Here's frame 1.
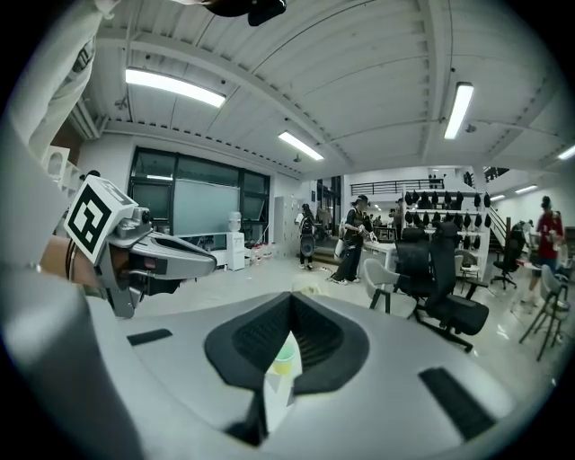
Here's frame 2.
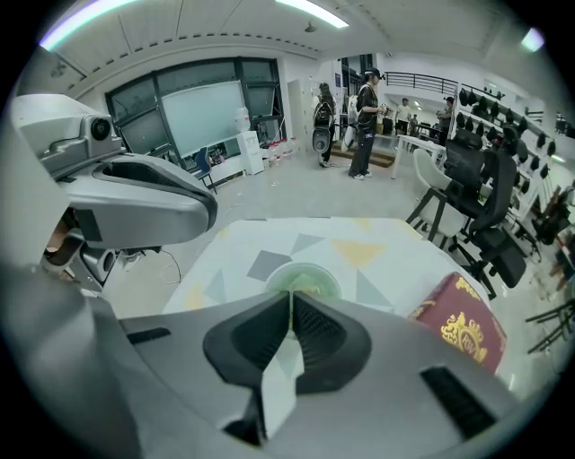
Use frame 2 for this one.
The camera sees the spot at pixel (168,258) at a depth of 1.16 m.
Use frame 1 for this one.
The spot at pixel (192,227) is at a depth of 2.63 m.
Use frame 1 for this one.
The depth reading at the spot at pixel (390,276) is 1.15 m.
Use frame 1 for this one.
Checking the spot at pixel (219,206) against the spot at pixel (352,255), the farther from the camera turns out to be the spot at pixel (219,206).
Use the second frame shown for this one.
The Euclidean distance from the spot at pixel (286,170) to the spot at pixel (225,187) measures 1.25 m.
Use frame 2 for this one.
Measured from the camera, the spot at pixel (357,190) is 1.81 m away.
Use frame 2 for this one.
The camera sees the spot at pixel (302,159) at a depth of 3.01 m.
